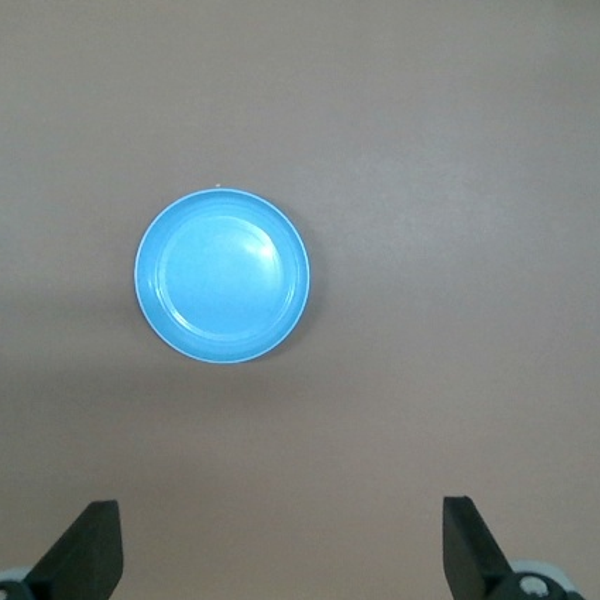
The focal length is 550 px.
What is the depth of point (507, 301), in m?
0.647
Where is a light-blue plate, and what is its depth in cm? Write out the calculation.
Pixel: (222, 260)
Opposite edges: (134, 275), (308, 275)
Size in the image = 308 - 134 = 174 px
Physical size ≈ 19.6 cm
Distance = focal length * physical size / size in the image = 550 * 19.6 / 174 = 62.0 cm
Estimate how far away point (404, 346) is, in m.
0.650
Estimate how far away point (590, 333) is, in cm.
65.2
